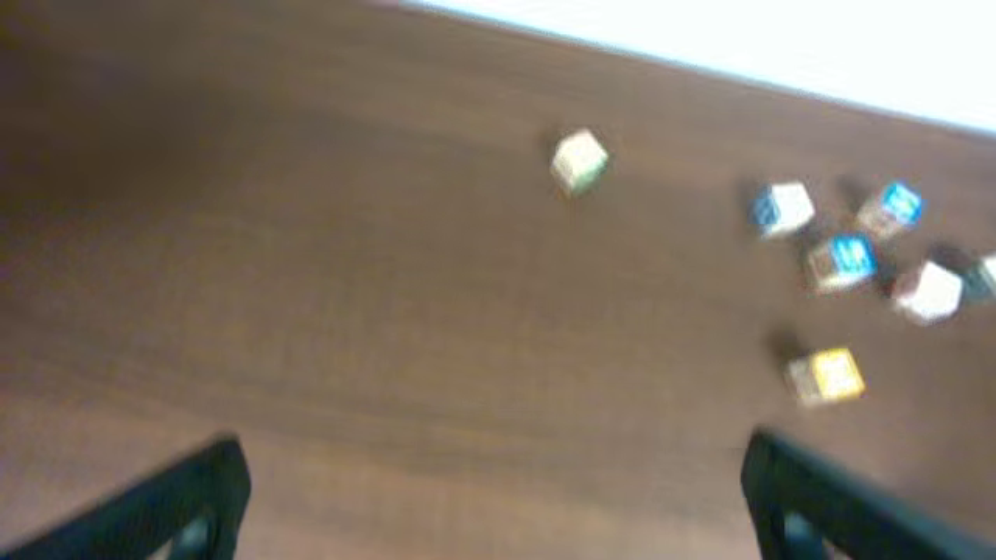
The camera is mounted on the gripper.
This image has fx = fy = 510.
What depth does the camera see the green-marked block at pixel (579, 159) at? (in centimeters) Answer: 41.4 centimeters or so.
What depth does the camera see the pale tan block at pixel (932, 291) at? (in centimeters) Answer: 40.6 centimeters or so.
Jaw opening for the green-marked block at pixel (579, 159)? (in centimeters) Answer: That'd be about 4.8 centimeters.
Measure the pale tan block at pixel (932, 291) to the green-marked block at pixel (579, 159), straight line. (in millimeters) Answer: 306 millimeters or so.
